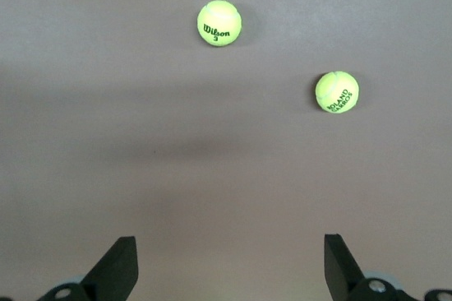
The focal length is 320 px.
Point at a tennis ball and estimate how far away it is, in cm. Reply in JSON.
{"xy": [219, 25], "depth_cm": 47.0}
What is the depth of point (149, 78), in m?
0.55
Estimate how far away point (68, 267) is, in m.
0.65
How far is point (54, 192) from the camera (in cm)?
60.5
